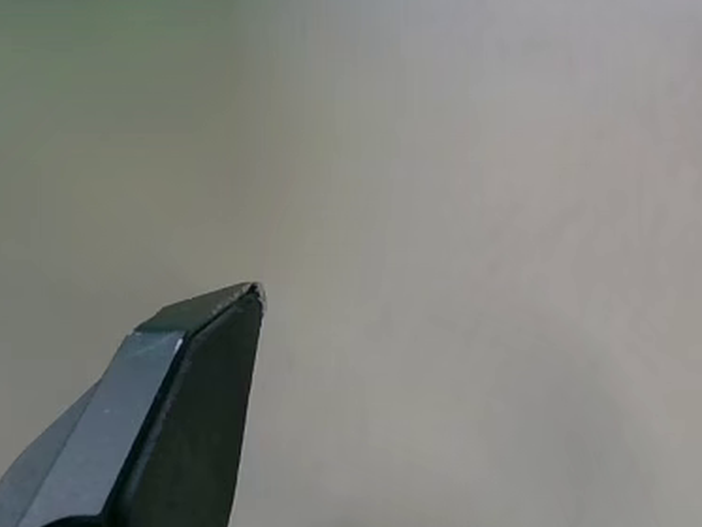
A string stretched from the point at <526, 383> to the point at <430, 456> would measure 2.6 centimeters.
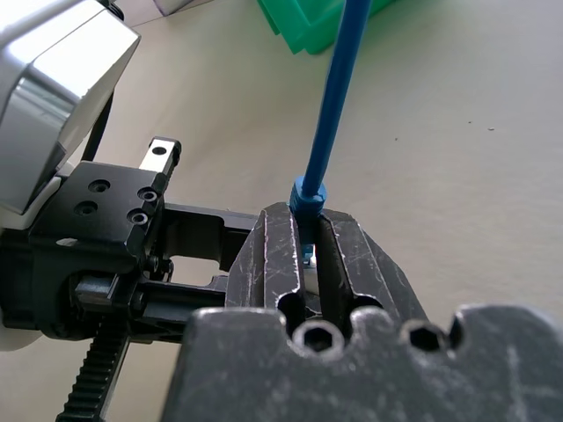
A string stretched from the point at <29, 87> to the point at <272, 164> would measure 13.0 centimeters.
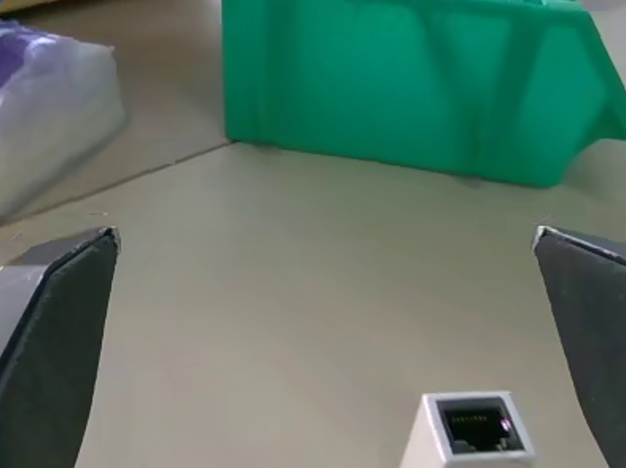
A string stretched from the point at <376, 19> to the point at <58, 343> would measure 22.5 centimeters.
